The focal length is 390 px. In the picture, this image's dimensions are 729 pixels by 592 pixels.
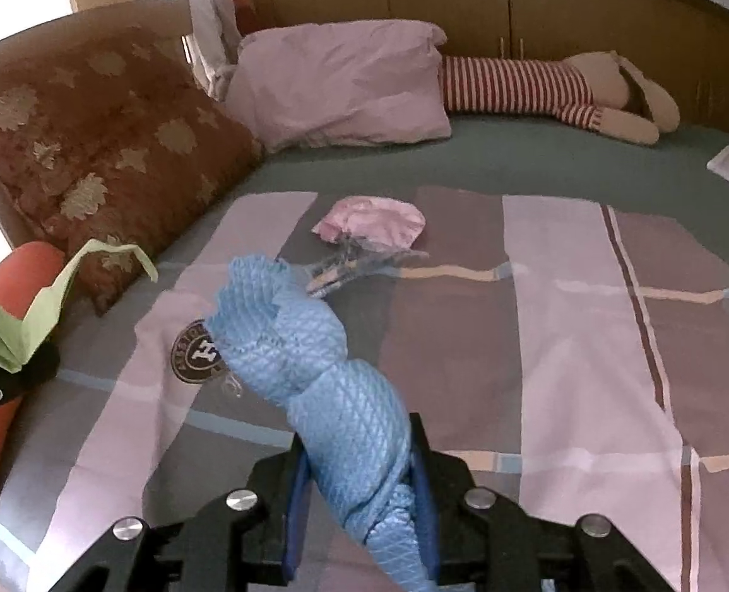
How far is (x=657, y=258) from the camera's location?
38.2cm

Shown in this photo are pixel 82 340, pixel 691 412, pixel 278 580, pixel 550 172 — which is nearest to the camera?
pixel 278 580

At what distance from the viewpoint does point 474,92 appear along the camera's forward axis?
818mm

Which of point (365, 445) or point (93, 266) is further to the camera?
point (93, 266)

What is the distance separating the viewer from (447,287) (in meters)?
0.39

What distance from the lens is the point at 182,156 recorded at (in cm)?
52.8

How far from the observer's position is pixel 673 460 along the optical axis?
0.679 ft

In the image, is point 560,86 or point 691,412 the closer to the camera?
point 691,412

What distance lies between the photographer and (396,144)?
722 millimetres

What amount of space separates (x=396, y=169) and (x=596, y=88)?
0.62 meters

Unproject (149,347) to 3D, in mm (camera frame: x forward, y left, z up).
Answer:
(370, 230, -51)

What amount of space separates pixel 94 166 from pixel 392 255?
1.428 feet

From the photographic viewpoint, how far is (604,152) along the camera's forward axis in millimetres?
647

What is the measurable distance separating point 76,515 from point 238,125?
0.68m

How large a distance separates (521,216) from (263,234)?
13.53 inches

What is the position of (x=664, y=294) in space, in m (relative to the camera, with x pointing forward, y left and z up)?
(0.338, -0.333, 0.010)

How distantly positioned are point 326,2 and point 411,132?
75.4 cm

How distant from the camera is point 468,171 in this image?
1.964 ft

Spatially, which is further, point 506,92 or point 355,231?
point 506,92

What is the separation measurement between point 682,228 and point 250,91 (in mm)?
845

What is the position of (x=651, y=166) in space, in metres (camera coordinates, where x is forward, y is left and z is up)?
(0.602, -0.581, 0.279)

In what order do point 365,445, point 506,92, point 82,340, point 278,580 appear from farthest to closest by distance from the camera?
point 506,92 → point 82,340 → point 365,445 → point 278,580

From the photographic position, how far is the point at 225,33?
90.9cm
